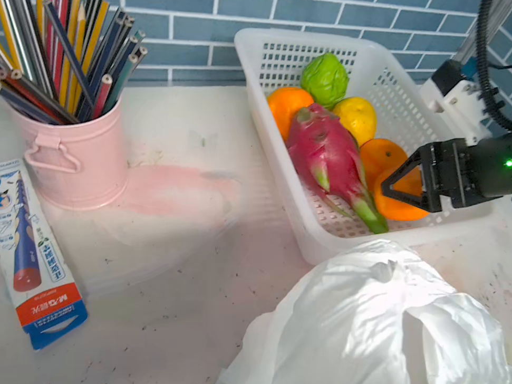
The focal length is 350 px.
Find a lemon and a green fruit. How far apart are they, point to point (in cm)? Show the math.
Lemon: pixel (354, 112), depth ≈ 51.3 cm
Green fruit: pixel (322, 78), depth ≈ 50.1 cm
Offset across the image ≈ 6.3 cm
Depth offset = 51.3 − 50.1 = 1.2 cm
Total distance = √(offset across the image² + depth offset²) = √(6.3² + 1.2²) = 6.4 cm
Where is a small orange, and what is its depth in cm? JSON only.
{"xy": [288, 98], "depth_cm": 48.3}
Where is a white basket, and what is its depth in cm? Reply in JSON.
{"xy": [277, 52], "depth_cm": 53.1}
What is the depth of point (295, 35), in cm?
53.0
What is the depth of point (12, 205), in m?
0.358
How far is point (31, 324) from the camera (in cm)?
30.3
